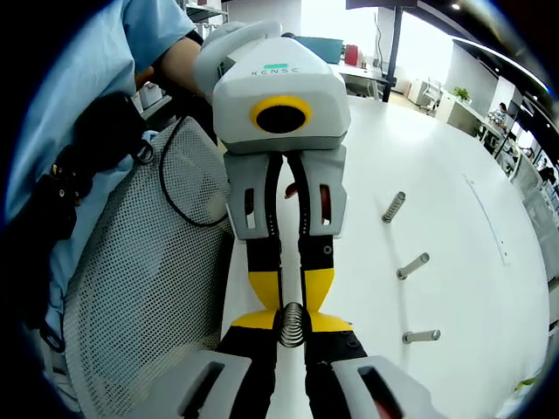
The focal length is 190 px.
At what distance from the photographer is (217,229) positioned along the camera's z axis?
0.26 m

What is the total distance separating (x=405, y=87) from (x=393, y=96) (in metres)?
0.49

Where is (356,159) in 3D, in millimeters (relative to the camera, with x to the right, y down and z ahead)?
(142, -127, 344)

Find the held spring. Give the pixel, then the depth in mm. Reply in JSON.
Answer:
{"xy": [293, 325], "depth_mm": 99}

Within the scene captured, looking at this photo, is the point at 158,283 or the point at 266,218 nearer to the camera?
the point at 266,218

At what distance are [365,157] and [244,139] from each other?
0.33 meters

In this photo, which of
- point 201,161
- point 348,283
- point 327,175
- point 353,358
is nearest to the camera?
point 353,358

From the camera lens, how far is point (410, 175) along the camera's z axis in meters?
0.32

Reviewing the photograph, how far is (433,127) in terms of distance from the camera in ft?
1.66

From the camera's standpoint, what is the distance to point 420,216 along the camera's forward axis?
0.861 ft

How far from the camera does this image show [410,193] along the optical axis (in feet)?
0.96

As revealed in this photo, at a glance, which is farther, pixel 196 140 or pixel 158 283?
pixel 196 140

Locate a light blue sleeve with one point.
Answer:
(79, 78)

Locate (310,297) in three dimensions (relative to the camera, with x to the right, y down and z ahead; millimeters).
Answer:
(16, 52, 120)

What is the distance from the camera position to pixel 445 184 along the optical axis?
0.31 m

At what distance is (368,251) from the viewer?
232 millimetres

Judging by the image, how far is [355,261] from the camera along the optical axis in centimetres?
22.5

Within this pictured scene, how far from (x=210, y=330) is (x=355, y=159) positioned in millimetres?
388

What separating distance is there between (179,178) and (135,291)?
0.15m
